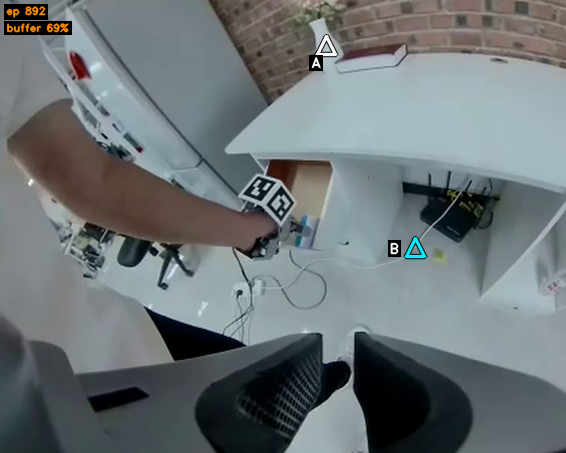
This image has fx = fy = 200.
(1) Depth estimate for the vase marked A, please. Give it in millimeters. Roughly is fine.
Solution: 614 millimetres
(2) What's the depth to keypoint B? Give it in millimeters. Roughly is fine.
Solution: 892 millimetres
